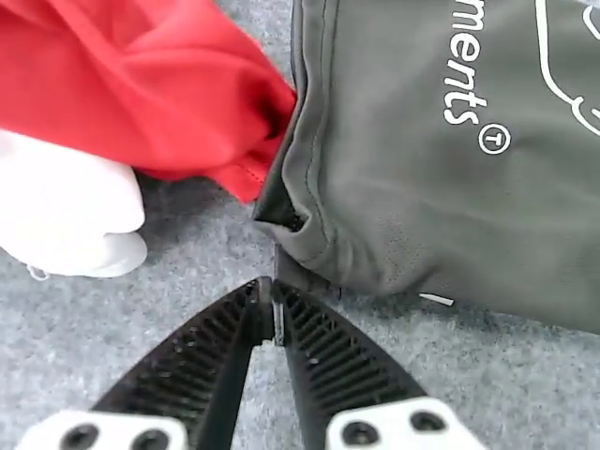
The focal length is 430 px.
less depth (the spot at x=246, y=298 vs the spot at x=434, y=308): the spot at x=246, y=298
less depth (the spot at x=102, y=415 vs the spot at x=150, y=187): the spot at x=102, y=415
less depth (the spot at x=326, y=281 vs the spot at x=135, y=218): the spot at x=135, y=218
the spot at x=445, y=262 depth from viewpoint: 14.5 centimetres
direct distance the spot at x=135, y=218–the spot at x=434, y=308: 11.4 centimetres
